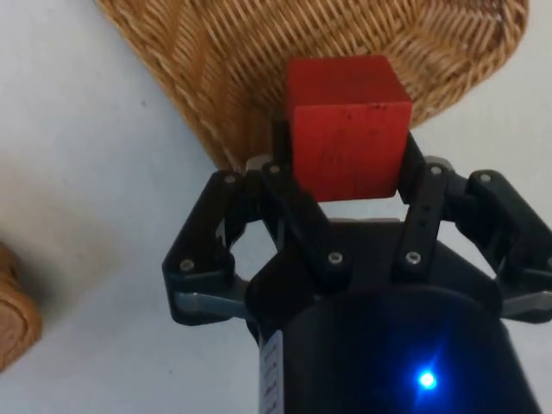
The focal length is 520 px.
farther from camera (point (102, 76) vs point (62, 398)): point (62, 398)
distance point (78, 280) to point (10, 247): 59 millimetres
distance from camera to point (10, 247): 410 millimetres
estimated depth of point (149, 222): 412 millimetres
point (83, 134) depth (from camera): 360 millimetres
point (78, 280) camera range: 440 millimetres
